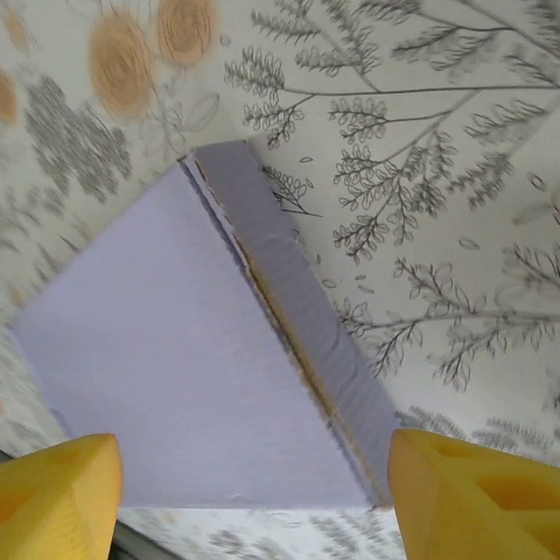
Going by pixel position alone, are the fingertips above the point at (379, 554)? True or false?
True.

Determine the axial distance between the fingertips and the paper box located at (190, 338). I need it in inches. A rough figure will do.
Approx. 3 inches.

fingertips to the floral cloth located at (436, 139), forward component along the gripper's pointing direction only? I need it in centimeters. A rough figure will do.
Approx. 6 centimeters.

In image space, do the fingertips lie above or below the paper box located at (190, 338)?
Below.

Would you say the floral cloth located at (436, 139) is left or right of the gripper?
Right.

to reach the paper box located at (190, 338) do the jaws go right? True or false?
False.

